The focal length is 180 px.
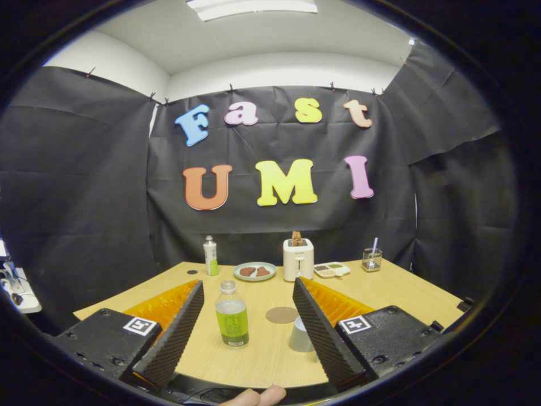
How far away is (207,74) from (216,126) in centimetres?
97.1

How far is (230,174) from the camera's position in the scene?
109.1 centimetres

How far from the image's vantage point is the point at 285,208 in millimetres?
1051

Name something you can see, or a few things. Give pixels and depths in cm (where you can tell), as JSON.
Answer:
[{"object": "wooden table", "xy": [408, 293]}, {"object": "small tray", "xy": [332, 269], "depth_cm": 76.4}, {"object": "plate", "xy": [255, 271], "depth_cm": 80.1}, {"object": "toaster", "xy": [298, 258], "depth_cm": 68.4}, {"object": "round coaster", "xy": [282, 314], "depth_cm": 42.9}, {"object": "bottle", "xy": [231, 314], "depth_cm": 26.1}]

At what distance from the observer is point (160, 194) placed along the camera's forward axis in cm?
101.6

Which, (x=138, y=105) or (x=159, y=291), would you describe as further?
(x=138, y=105)

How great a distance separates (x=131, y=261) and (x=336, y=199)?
1301 mm

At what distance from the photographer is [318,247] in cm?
101.6

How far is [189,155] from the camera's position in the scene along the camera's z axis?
1.110m

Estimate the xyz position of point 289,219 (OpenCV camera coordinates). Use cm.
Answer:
(11.3, 10.5, 104.0)

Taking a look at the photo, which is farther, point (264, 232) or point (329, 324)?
point (264, 232)

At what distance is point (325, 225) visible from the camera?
1.027 m

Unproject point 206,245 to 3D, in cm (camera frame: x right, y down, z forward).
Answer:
(-29.3, 22.4, 78.4)

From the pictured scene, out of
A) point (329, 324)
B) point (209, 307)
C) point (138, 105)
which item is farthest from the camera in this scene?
point (138, 105)

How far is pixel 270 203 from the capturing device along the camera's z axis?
106.0 cm

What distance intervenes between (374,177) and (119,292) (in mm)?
1778

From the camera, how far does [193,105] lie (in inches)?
46.48

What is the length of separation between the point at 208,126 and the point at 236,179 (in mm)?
526
